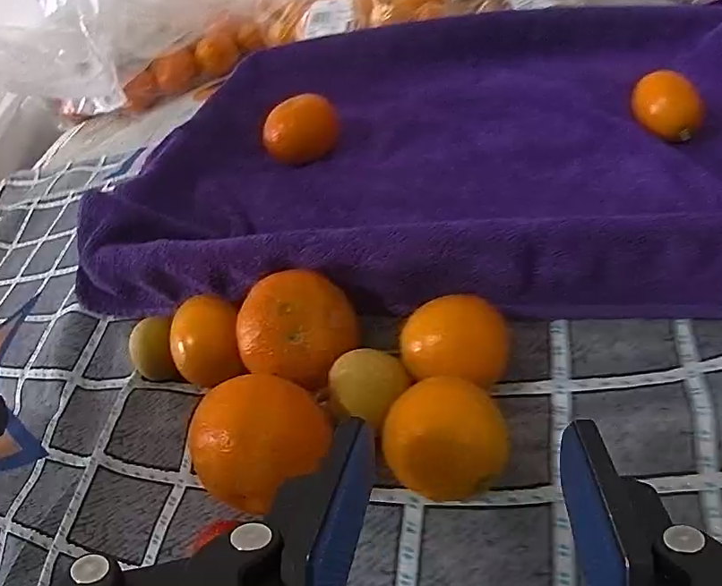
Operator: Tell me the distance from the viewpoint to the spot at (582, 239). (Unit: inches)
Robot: 6.1 inches.
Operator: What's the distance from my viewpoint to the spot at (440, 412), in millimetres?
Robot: 139 millimetres, roughly.
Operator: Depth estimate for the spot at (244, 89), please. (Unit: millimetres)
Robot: 330 millimetres, roughly.
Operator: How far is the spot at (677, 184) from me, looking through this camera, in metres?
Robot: It's about 0.191 metres away.
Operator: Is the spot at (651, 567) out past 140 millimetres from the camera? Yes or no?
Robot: No
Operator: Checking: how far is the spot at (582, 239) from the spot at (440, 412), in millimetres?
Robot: The distance is about 68 millimetres.
